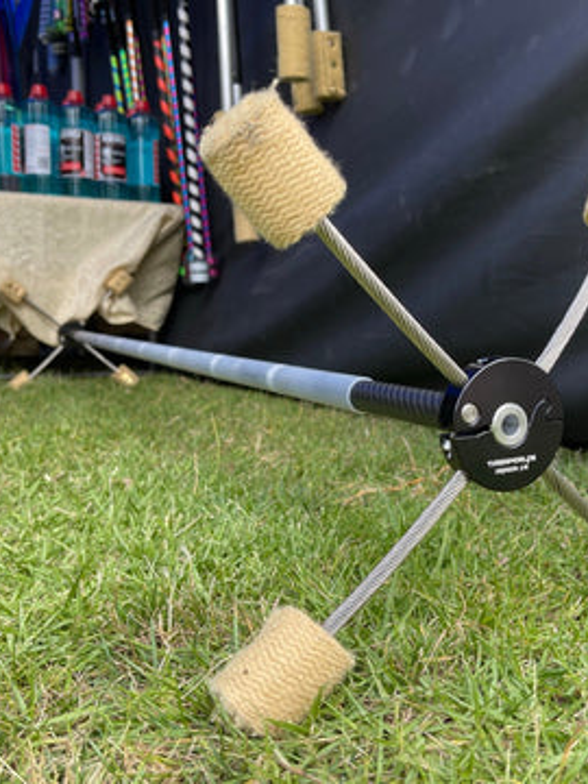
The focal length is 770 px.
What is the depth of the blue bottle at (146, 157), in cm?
271.9
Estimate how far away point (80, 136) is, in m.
2.623
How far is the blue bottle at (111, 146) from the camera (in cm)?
262.7
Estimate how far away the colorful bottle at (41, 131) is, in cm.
264.8
